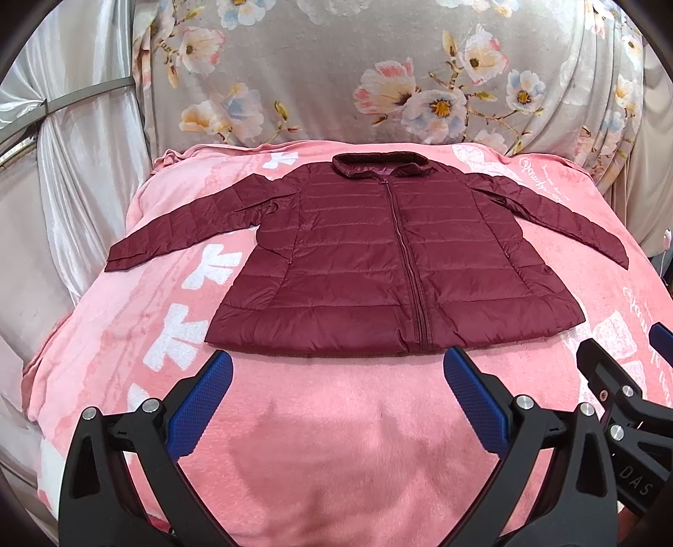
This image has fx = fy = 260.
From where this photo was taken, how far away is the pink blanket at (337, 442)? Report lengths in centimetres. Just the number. 20.6
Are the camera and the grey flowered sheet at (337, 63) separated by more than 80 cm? no
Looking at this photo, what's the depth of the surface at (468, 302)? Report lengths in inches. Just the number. 10.9
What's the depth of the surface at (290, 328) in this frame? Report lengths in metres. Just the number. 0.274
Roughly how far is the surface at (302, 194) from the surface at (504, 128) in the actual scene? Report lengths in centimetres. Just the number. 68.2
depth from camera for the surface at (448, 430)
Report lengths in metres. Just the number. 0.201
